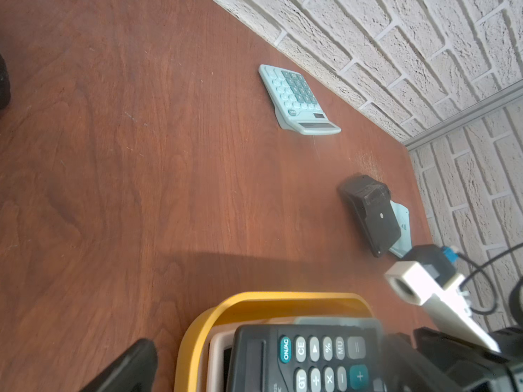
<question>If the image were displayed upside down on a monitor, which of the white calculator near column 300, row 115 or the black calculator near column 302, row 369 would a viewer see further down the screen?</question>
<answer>the white calculator</answer>
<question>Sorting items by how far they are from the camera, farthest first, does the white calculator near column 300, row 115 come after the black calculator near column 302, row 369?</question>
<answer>no</answer>
